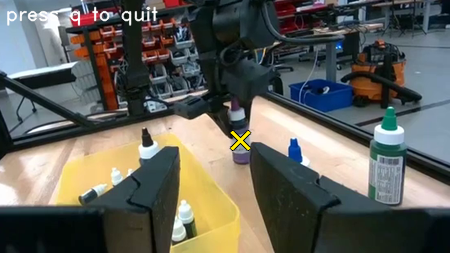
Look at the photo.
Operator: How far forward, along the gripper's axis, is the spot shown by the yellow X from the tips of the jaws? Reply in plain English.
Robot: Around 29.3 centimetres to go.
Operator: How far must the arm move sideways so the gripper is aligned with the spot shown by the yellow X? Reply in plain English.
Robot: For the spot shown by the yellow X: 7.2 centimetres to the right.
